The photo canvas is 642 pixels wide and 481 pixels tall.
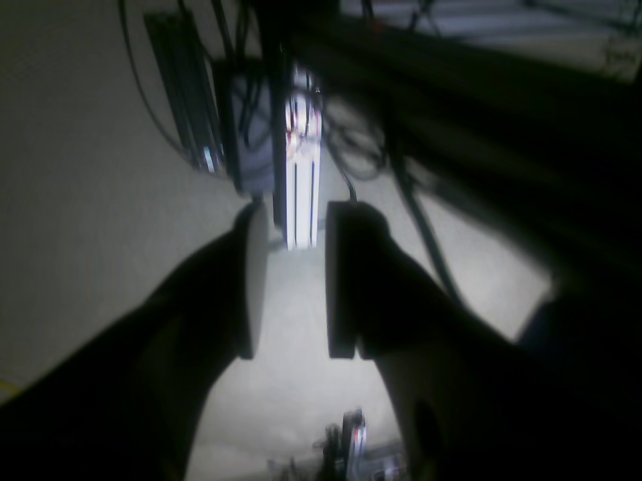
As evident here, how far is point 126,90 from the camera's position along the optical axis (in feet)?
1.631

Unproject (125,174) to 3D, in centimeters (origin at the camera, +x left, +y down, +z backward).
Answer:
(30.9, -10.5, -56.3)

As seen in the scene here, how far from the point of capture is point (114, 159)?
54.5cm

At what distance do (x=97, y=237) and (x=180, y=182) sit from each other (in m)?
0.179

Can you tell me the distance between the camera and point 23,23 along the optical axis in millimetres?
429

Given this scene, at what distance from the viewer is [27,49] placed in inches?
17.45

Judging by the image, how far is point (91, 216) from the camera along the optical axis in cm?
58.8

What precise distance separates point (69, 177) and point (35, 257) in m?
0.174

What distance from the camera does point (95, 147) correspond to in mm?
529

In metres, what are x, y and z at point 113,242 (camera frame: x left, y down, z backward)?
(0.365, 0.004, -0.625)

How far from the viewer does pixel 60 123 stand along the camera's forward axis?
1.641ft

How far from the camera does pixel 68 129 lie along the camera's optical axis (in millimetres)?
507

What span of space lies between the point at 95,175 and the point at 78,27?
8.02 inches

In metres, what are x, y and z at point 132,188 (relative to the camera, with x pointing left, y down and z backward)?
(0.305, -0.084, -0.578)

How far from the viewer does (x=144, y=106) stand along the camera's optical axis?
516 mm

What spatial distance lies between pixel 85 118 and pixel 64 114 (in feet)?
0.084

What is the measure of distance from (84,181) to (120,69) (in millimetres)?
185

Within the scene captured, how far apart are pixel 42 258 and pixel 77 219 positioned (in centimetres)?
10.5
